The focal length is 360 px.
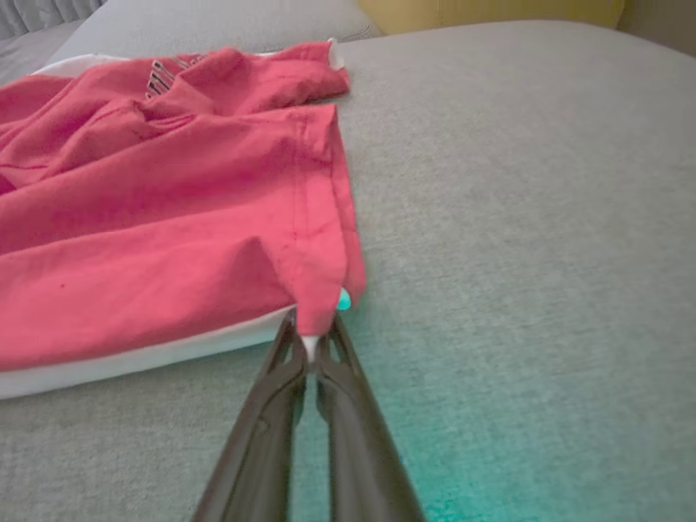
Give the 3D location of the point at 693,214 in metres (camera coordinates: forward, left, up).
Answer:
(0.156, -0.139, 0.019)

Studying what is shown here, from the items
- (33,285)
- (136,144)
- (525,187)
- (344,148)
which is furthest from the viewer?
(344,148)

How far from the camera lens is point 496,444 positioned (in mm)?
102

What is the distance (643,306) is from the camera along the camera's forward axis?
12.6 cm

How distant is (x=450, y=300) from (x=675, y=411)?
0.067 metres

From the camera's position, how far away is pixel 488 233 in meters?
0.150

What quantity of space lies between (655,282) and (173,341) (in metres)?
0.164

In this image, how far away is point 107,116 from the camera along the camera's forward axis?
0.496 ft

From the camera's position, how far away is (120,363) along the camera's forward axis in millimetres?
106

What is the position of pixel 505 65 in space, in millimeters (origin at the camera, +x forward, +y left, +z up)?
(269, -108, 135)

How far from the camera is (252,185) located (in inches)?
6.22

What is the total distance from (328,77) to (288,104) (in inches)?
1.35

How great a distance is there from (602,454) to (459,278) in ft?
0.214

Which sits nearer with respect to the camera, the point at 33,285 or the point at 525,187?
the point at 33,285

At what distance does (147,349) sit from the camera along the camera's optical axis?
0.106 metres

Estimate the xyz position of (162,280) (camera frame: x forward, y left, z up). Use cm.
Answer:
(11.4, 6.2, -0.7)

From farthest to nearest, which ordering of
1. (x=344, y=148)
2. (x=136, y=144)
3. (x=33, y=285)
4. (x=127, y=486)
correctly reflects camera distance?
1. (x=344, y=148)
2. (x=136, y=144)
3. (x=33, y=285)
4. (x=127, y=486)

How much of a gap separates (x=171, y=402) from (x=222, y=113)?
0.510 feet

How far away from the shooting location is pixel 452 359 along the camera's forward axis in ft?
0.383

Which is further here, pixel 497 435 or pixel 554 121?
pixel 554 121

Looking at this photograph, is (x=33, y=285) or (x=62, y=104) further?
(x=62, y=104)

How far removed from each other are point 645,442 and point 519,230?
0.267ft

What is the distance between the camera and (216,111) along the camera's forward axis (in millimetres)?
196
